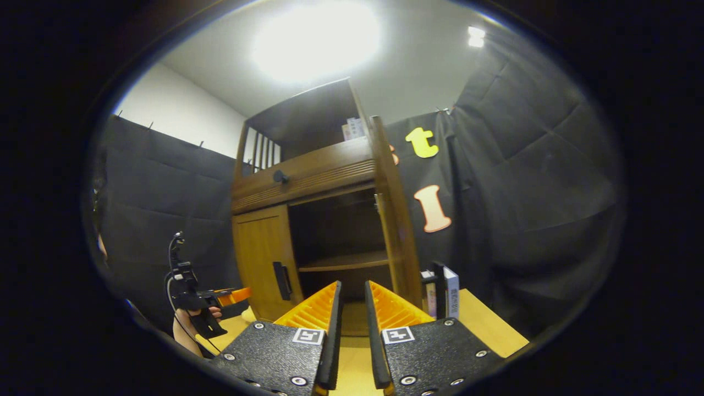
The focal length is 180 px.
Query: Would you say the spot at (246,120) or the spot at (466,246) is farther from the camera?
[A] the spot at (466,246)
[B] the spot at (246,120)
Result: [A] the spot at (466,246)
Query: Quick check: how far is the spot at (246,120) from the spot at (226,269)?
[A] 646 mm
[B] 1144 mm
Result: [B] 1144 mm
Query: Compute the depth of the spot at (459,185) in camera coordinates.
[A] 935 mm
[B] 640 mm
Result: [A] 935 mm
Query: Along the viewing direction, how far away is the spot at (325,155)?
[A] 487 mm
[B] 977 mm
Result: [A] 487 mm
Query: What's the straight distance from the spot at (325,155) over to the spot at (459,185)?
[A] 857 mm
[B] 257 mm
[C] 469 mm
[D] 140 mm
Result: [A] 857 mm
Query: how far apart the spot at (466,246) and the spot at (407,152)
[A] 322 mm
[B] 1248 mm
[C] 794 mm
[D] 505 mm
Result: [C] 794 mm
